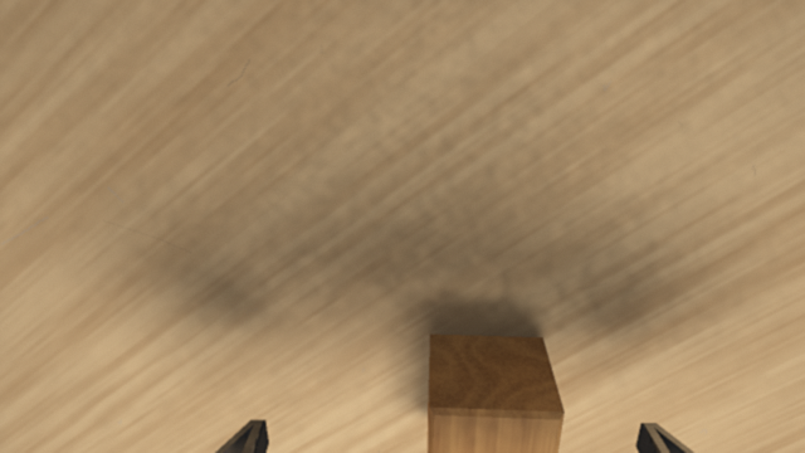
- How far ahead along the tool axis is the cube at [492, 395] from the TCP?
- Roughly 7 mm.
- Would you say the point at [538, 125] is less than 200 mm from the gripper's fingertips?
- Yes
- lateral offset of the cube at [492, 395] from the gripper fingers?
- From here, 11 mm to the right.
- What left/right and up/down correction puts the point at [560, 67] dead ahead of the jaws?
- Needs 26 mm to the right and 87 mm up to point at the point at [560, 67].
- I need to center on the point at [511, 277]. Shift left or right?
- Right, as far as I can tell.
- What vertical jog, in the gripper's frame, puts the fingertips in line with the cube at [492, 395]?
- 6 mm up.
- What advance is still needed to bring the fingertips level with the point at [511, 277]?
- It's 36 mm.
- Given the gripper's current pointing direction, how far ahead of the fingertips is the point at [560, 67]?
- 37 mm or so.
